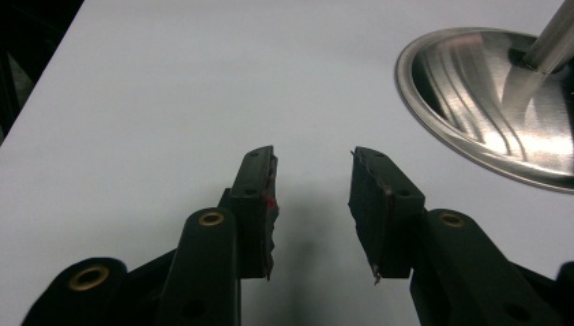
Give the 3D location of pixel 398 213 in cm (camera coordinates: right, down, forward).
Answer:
(2.7, 1.2, 7.1)

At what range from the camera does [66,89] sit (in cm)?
17.9

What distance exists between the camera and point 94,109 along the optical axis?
0.169 metres

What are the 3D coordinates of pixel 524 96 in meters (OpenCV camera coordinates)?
(0.138, -0.039, 0.171)

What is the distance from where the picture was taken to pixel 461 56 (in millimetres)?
194

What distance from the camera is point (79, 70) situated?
0.627 ft

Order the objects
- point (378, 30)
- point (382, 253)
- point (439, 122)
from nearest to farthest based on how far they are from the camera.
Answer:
1. point (382, 253)
2. point (439, 122)
3. point (378, 30)

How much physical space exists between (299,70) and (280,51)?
0.084 feet

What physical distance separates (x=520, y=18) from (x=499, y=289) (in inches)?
11.27

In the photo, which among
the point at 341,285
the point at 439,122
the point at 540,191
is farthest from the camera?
the point at 439,122

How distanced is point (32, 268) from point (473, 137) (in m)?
0.207

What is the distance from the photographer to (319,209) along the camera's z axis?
0.428ft

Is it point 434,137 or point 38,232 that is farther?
point 434,137

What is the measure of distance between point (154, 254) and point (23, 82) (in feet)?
4.473

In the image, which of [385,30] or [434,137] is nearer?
[434,137]

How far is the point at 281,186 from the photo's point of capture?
138 mm

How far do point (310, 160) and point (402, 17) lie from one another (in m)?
0.172

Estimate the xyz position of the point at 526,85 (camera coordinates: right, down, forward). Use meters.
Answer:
(0.144, -0.047, 0.176)

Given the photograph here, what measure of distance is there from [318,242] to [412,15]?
0.216 metres

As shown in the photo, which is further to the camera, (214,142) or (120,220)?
(214,142)

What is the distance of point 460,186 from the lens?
13.8cm

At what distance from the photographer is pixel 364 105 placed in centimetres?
17.3

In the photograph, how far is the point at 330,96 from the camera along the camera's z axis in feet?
0.584
